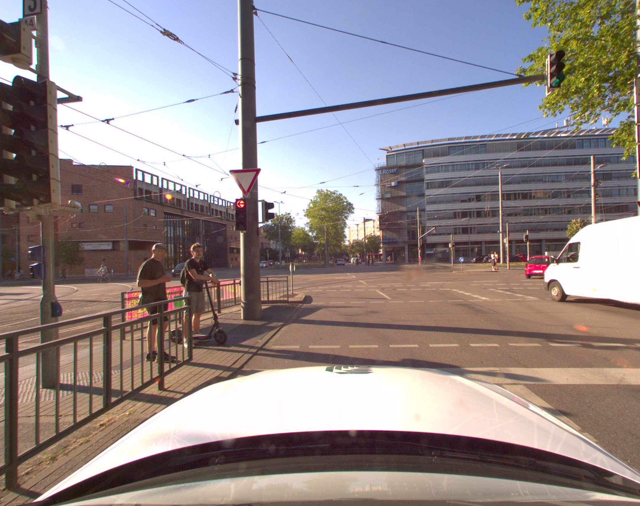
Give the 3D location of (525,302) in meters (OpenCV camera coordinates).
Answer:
(6.74, 1.61, 8.73)

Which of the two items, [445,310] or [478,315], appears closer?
[478,315]

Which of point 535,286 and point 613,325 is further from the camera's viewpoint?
point 535,286

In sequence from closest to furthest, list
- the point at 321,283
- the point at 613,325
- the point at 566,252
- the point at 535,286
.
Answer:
the point at 613,325
the point at 566,252
the point at 535,286
the point at 321,283

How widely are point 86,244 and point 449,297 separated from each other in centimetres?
6606

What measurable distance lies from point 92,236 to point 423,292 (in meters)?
63.7

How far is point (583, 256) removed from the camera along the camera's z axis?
25.4 ft

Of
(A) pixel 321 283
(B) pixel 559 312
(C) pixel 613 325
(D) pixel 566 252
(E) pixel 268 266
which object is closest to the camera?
(C) pixel 613 325

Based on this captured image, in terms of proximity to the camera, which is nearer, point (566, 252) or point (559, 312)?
point (559, 312)

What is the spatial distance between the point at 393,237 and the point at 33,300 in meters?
54.9

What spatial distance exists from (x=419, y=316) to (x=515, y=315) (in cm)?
247

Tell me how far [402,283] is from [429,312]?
8.95m

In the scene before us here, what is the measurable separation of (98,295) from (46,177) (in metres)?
16.3

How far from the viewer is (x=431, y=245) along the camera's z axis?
6006 centimetres

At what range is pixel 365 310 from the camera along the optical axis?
8.27m

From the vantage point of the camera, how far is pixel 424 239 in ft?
193

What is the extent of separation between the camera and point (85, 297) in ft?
52.7

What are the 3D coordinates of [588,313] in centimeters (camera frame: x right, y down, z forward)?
(724, 160, 701)

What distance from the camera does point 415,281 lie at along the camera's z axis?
1772 cm

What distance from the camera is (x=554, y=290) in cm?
904

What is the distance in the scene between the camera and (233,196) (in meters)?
7.58

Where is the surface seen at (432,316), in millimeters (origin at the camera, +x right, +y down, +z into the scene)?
(2920, 1627, 7095)

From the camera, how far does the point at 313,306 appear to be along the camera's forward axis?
957 cm
